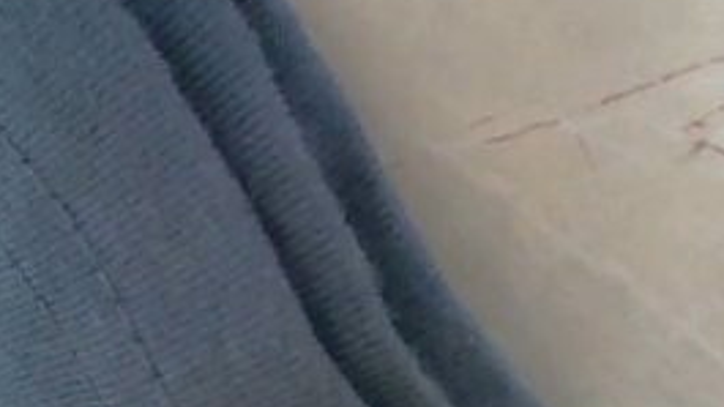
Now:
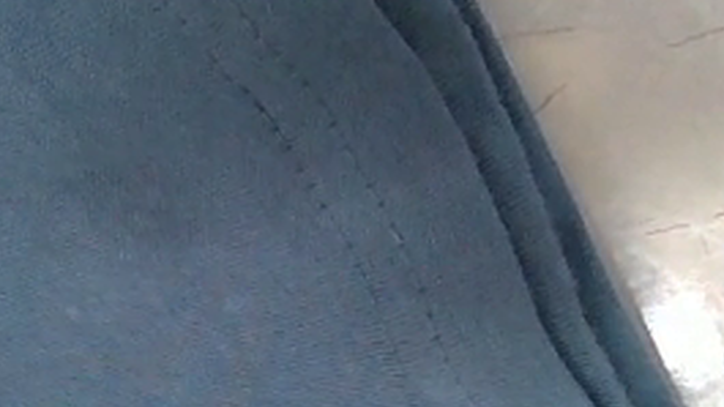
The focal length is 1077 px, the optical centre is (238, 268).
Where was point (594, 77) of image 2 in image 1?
out of view
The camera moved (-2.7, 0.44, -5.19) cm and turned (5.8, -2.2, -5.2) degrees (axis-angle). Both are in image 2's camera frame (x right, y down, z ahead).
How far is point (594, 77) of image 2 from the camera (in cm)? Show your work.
Match in image 1: out of view, so can't triangulate
Depth ≈ 11.6 cm
